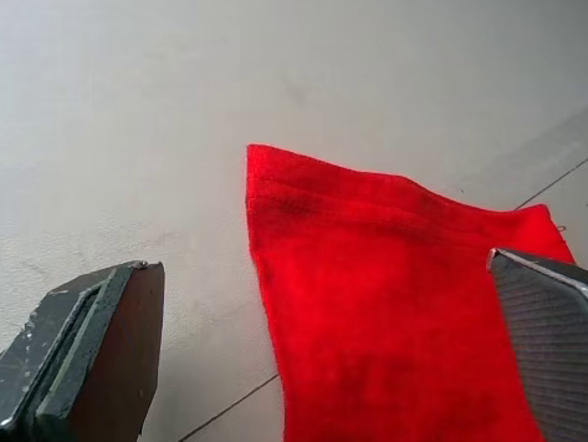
How far is it from the point at (487, 199) over to the point at (284, 142)? Report lengths in centimetres. Answer in a sentence.
My estimate is 8.5 centimeters.
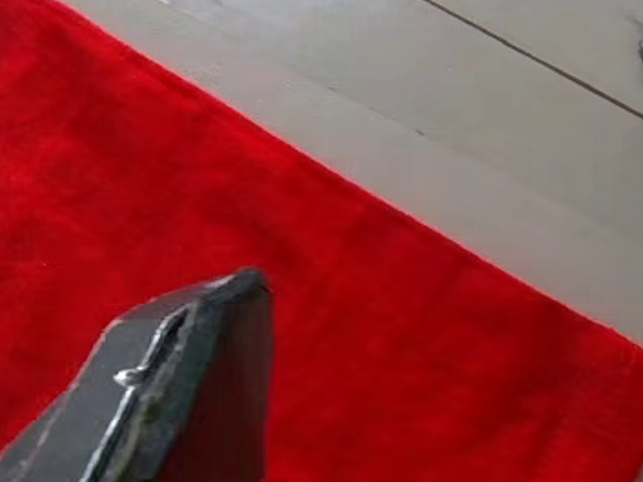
How far is it from the point at (394, 321) over to the point at (472, 268)? Report lengths in centimetres. Answer in a sentence.
My estimate is 2.1 centimeters.
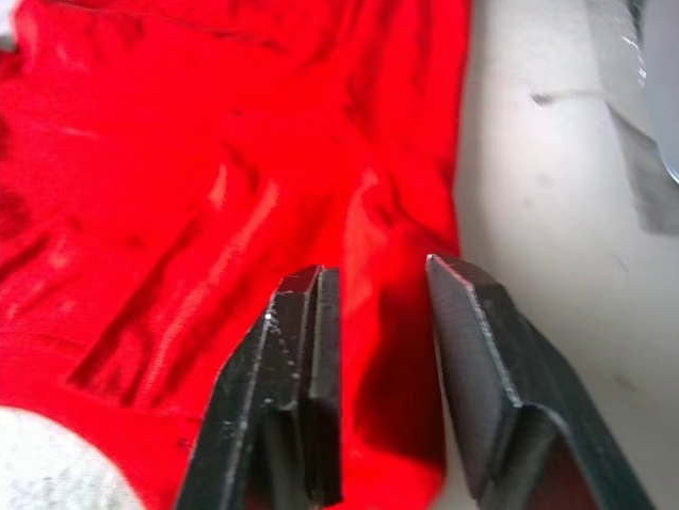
How far is it from the point at (264, 211) over to the point at (596, 114)? Report lengths in centimetres. Answer in a sentence.
My estimate is 16.7 centimeters.
